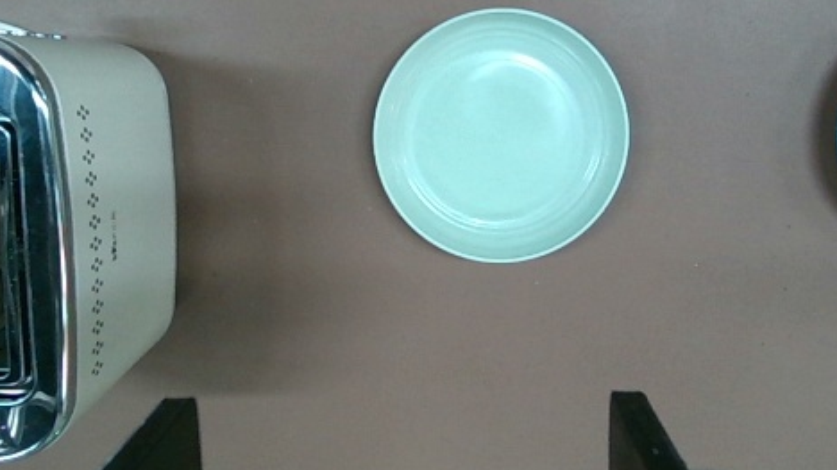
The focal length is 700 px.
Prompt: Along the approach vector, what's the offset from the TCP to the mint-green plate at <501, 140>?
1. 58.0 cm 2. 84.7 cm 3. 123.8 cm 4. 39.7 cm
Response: 4

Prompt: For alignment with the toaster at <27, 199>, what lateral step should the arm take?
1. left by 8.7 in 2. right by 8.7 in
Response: 1

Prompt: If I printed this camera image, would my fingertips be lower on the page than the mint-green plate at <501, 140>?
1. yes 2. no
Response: 1

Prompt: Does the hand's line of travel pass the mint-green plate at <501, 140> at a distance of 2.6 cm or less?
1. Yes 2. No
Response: 2

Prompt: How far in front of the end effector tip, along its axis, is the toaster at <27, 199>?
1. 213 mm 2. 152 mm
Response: 1

